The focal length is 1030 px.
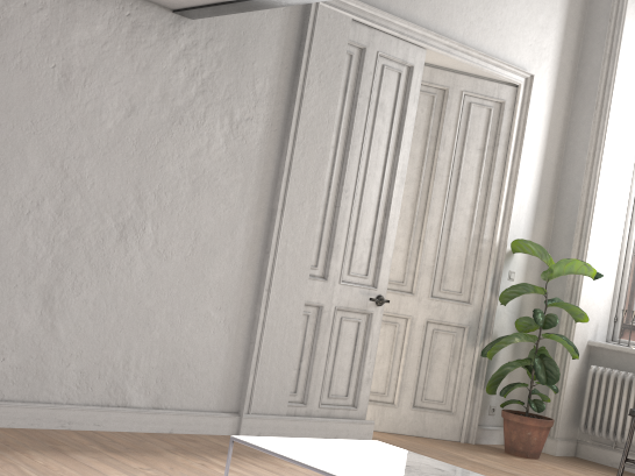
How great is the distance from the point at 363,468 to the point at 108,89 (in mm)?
2842

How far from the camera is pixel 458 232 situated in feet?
26.5

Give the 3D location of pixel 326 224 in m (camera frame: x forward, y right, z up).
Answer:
(6.96, 0.06, 0.09)

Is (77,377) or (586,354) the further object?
(586,354)

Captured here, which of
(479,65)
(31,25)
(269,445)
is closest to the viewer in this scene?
(269,445)

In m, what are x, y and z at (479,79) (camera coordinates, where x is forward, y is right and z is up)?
(8.08, 1.25, 1.22)

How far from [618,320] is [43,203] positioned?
201 inches

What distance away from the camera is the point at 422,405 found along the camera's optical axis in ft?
26.2

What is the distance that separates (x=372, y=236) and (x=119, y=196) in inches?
83.7

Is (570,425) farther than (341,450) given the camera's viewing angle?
Yes

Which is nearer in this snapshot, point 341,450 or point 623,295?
point 341,450

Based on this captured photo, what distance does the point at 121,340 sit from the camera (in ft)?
19.4

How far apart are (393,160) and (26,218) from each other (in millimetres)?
2878

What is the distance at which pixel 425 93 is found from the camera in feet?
26.1

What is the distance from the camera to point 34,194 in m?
5.46

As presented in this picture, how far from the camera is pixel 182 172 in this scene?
20.0 feet

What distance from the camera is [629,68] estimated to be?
8.54 m

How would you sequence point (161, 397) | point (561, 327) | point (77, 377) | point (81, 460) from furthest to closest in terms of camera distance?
1. point (561, 327)
2. point (161, 397)
3. point (77, 377)
4. point (81, 460)

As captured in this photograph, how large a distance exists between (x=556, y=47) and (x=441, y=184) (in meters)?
1.57

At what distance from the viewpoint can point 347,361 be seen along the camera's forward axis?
23.7 feet

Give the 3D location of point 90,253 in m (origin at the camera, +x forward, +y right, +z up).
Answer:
(5.72, -1.28, -0.09)

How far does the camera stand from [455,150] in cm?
804

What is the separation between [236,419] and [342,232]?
1478 millimetres
